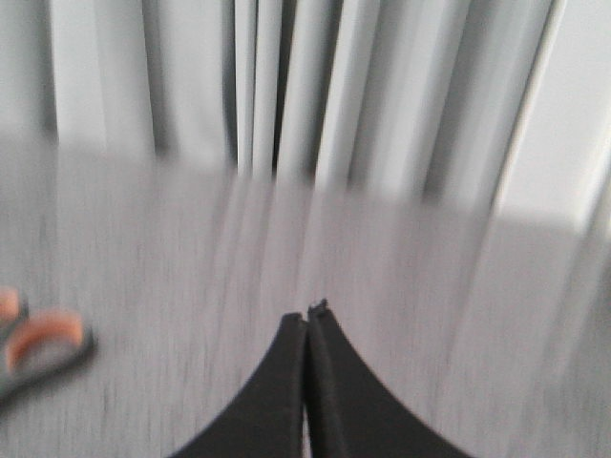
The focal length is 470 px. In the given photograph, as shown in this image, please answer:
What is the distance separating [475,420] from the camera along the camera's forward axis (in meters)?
0.263

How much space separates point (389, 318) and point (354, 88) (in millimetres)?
397

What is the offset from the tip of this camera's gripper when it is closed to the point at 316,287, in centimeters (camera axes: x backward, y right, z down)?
(-26.0, 0.5, 2.4)

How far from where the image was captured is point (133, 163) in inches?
23.99

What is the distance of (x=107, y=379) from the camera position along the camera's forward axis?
247mm

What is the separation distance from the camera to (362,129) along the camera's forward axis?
26.90 inches

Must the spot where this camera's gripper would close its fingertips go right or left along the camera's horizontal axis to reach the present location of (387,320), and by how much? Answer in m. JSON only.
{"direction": "right", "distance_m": 0.057}

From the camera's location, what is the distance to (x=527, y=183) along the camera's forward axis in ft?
2.301

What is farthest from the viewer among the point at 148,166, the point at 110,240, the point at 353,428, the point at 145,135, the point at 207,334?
the point at 145,135

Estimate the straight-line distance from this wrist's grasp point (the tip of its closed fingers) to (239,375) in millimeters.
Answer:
163

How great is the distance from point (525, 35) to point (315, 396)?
0.685m

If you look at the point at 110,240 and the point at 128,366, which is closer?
the point at 128,366

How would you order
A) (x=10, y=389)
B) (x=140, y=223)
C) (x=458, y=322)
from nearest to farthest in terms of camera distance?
(x=10, y=389), (x=458, y=322), (x=140, y=223)

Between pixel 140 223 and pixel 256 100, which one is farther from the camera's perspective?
pixel 256 100

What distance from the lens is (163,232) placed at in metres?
0.429

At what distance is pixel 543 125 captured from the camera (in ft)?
2.212

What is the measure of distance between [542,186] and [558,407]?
49.0 cm

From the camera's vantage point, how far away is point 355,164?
2.301 feet

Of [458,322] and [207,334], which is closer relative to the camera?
[207,334]

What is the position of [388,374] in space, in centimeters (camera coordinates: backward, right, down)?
(-28.7, 4.8, 9.5)

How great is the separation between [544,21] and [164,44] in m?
0.514

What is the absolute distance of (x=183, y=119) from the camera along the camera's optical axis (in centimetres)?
67.7

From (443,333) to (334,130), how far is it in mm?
387

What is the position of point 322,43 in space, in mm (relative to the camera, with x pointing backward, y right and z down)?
(-639, 18, -239)

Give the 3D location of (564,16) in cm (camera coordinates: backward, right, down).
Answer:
(-62.7, 34.0, -26.9)

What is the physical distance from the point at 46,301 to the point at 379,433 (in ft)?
0.979

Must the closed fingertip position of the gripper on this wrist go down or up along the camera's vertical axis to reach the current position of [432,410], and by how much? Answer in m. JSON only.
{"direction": "down", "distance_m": 0.076}
